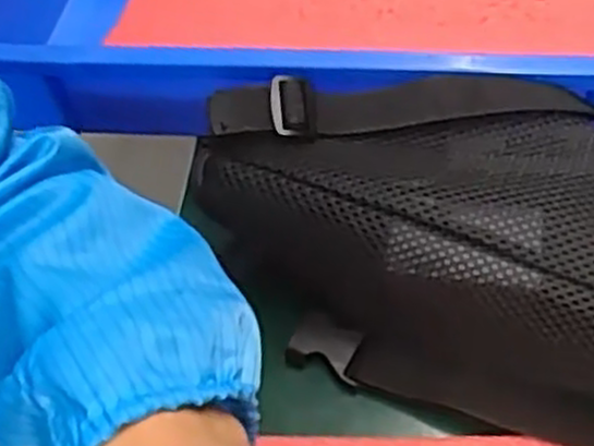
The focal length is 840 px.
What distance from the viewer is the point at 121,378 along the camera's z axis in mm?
264

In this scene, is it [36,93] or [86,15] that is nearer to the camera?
[36,93]

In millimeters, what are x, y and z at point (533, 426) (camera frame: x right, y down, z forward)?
(105, 90, 375)

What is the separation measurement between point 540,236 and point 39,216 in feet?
0.683

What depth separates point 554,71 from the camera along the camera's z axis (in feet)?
1.365

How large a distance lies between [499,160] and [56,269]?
0.204m

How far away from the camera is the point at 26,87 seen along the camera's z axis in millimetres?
476

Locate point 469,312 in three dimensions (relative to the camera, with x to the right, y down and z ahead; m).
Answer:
(0.075, 0.038, 0.365)

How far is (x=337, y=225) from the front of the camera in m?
0.373

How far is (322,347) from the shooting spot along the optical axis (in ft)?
1.372

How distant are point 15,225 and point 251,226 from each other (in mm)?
104

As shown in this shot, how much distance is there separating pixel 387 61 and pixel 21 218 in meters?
0.196

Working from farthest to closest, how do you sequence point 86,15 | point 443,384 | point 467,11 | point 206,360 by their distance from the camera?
point 86,15
point 467,11
point 443,384
point 206,360

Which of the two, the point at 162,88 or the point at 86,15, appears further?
the point at 86,15

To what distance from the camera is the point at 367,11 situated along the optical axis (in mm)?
559

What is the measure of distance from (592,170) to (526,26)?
0.573 feet

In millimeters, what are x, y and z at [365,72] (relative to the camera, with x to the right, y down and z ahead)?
(36, -78, 432)

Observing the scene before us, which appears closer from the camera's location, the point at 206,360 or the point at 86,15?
the point at 206,360

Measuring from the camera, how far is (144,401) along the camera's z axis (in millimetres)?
260

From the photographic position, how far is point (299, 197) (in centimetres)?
37.8

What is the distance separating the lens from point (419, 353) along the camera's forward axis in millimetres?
384

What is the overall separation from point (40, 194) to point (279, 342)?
140 millimetres

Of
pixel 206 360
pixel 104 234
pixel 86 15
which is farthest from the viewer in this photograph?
pixel 86 15
